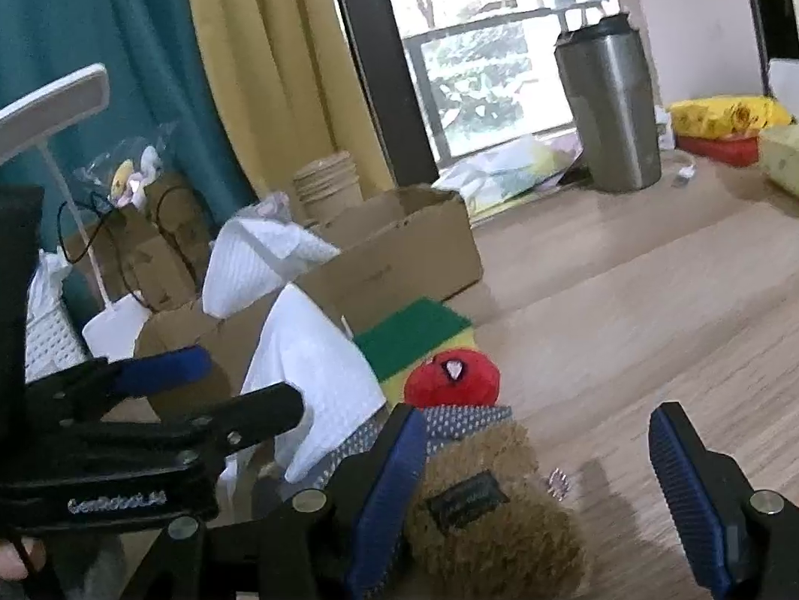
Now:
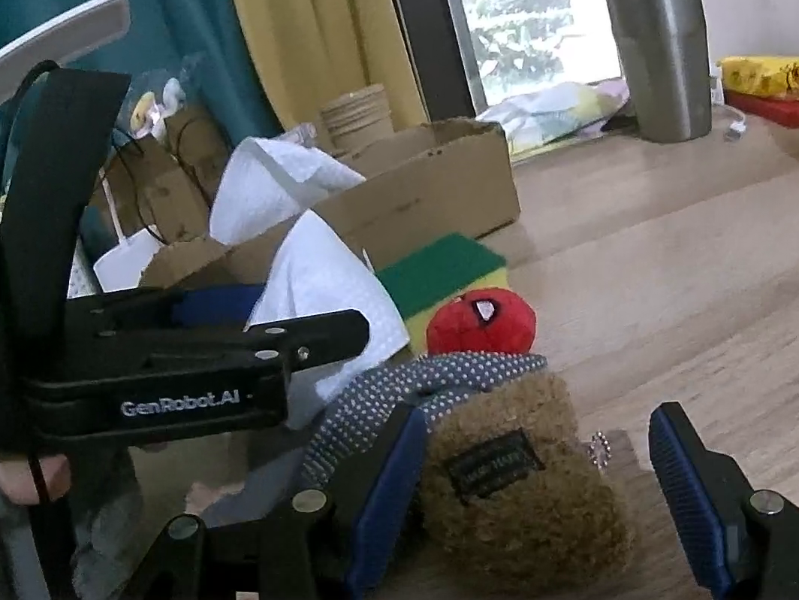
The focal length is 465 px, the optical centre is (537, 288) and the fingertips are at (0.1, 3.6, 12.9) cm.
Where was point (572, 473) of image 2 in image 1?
[532, 503]
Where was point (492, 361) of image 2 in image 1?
[463, 413]
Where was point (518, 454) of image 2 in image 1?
[487, 491]
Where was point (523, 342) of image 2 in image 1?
[489, 396]
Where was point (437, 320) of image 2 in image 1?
[412, 381]
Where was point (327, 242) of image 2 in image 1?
[308, 313]
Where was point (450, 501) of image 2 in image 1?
[432, 533]
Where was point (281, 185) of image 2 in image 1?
[264, 260]
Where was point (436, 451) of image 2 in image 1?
[419, 492]
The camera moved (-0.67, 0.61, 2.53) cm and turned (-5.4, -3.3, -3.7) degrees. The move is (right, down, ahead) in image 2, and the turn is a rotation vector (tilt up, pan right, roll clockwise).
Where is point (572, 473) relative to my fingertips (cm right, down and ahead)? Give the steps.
Match in image 1: (532, 503)
Lens distortion: too large to triangulate
Estimated depth ≈ 11.4 cm
Right of the camera ≈ 0.9 cm
Down from the camera ≈ 4.8 cm
From the fingertips = (right, down, depth) - fingertips = (0.9, 4.8, 11.4) - (0.1, 3.6, 12.9) = (0.8, 1.2, -1.5) cm
Is that point where the fingertips would close? yes
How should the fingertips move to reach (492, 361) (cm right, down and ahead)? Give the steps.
Match in image 1: (463, 413)
Lens distortion: small
With the camera's turn undone = (463, 413) rotated by (5.4, 3.3, 3.7) degrees = (485, 362)
Parallax in x = 485 - 492 = -7 px, too small to triangulate
Estimated depth ≈ 16.9 cm
Right of the camera = (x - centre x) * depth / focal length = (492 - 537) * 16.9 / 465 = -1.6 cm
Down from the camera = (y - centre y) * depth / focal length = (361 - 288) * 16.9 / 465 = 2.7 cm
From the fingertips = (right, down, depth) - fingertips = (-1.6, 2.7, 16.9) - (0.1, 3.6, 12.9) = (-1.7, -0.9, 4.0) cm
Is that point where the fingertips would close? no
